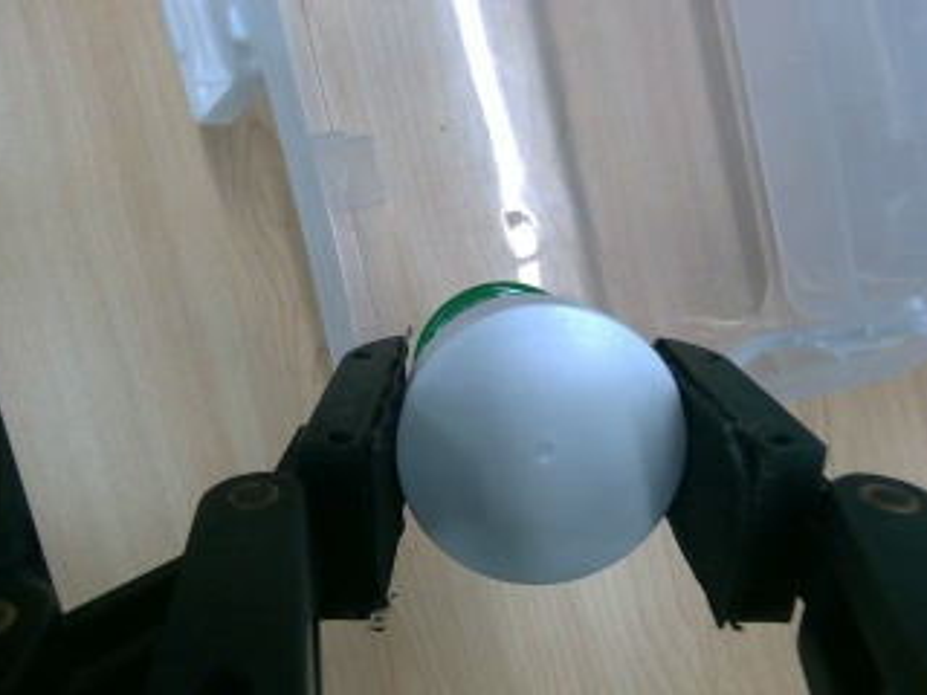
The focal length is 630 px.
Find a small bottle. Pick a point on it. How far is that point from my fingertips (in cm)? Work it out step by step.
Where the fingertips would meet: at (523, 383), depth ≈ 11.2 cm
Small bottle: at (540, 421), depth ≈ 8.3 cm
Forward = object depth − fingertip depth = 8.3 − 11.2 = -2.9 cm
Right of the fingertips ≈ 0.0 cm
Down from the fingertips ≈ 0.3 cm
Distance = √(forward² + right² + down²) = √((-2.9)² + 0.0² + 0.3²) = 2.9 cm
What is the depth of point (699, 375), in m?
0.089
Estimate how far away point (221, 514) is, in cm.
6.6
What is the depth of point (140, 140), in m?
0.259
